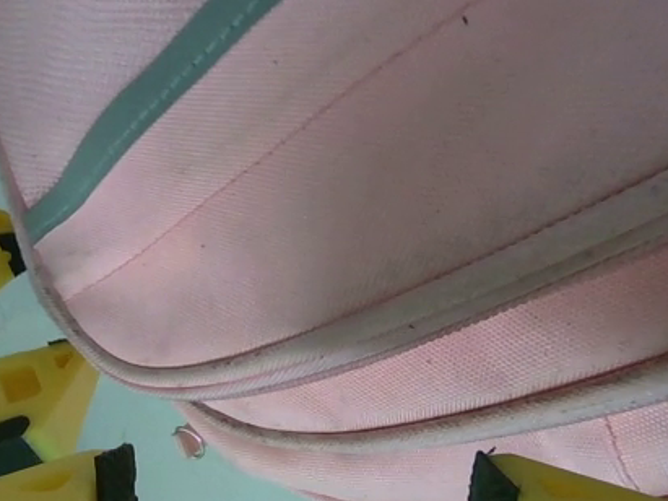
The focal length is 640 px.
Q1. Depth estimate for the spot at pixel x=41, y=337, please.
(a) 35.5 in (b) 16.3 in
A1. b

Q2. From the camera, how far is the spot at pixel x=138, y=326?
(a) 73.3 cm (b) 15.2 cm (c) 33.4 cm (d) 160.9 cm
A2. b

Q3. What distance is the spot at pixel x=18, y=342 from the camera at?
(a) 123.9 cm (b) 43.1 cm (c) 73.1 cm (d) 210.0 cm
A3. b

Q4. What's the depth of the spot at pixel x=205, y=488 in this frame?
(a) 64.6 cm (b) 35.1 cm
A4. b

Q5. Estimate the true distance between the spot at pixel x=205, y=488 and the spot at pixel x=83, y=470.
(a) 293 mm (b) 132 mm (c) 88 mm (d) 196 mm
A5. a

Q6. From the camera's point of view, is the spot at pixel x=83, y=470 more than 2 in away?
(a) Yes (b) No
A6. a

